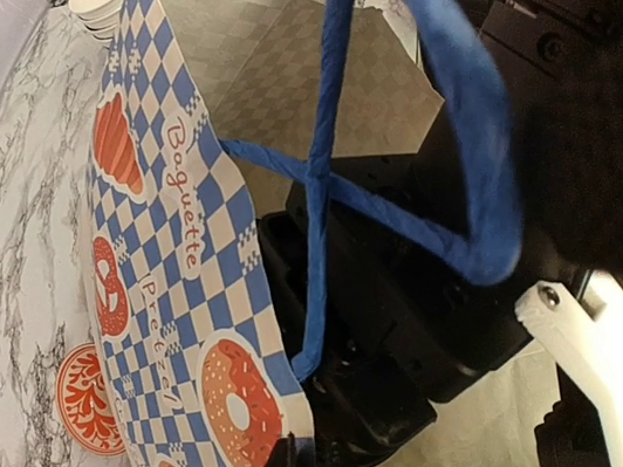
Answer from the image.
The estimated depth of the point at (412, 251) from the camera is 9 centimetres.
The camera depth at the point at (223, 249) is 11 centimetres.
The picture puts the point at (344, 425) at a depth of 9 centimetres.
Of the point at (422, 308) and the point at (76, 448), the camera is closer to the point at (422, 308).
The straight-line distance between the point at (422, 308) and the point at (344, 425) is 4 centimetres.
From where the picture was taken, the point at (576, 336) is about 7 centimetres away.
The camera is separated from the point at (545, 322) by 7 centimetres.
